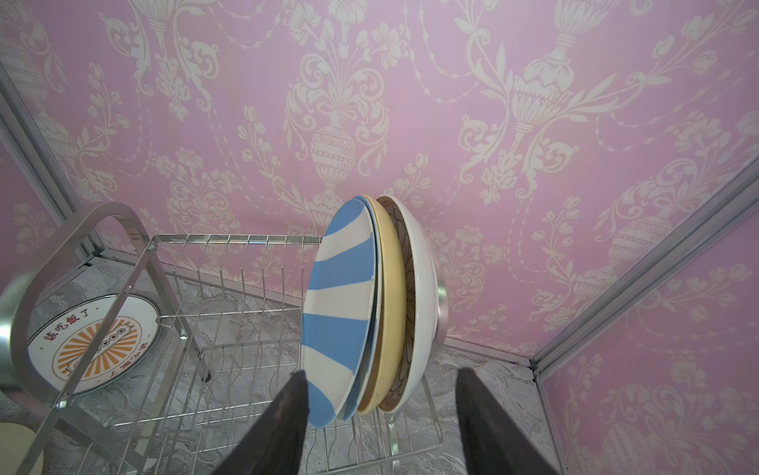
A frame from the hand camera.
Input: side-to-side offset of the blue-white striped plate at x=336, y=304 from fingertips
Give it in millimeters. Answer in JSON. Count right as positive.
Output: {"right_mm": -46}
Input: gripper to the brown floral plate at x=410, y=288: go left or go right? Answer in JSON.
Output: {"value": "right"}
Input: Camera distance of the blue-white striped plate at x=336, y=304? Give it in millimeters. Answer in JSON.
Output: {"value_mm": 271}
